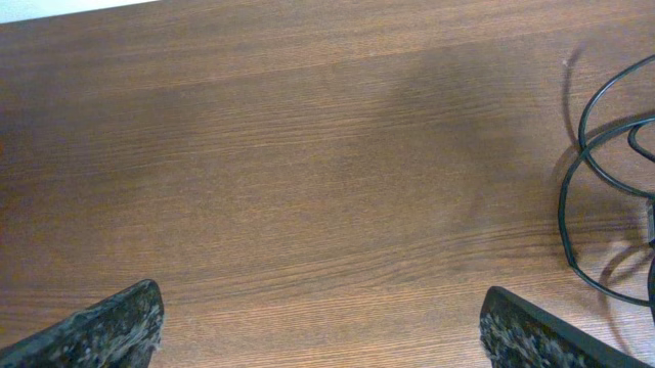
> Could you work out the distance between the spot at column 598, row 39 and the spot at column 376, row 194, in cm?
About 34.7 centimetres
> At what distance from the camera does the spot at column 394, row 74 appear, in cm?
About 41.6 centimetres
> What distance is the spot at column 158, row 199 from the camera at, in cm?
About 38.7 centimetres
